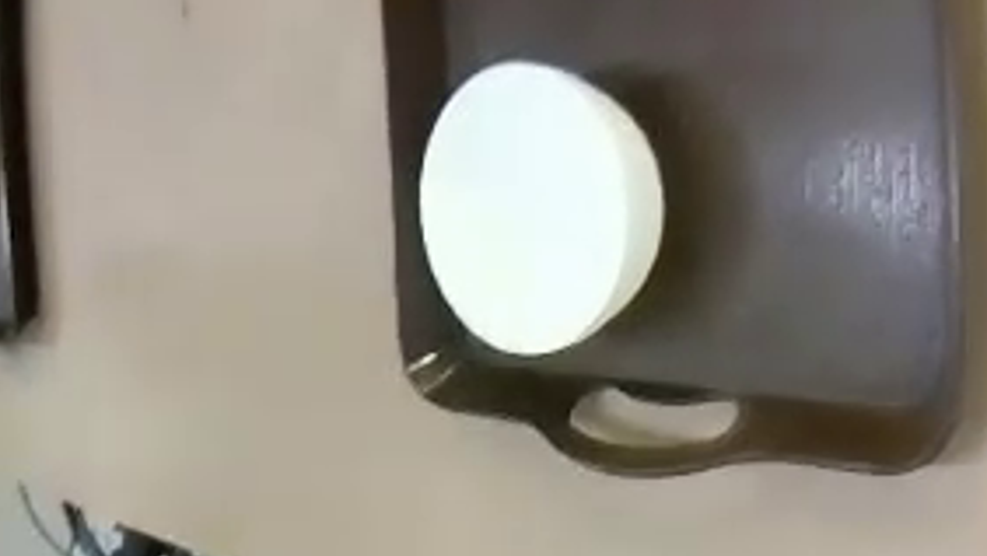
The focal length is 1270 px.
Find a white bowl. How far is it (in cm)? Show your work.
Position in the image: (544, 194)
Edges: (542, 64), (542, 354)
Size in pixels = 354 − 64 = 290 px
Physical size ≈ 11.0 cm
Depth = focal length × physical size / size in pixels = 1270 × 11.0 / 290 = 48.2 cm
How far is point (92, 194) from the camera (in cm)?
88.5
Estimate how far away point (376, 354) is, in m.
0.661
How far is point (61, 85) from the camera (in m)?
0.903
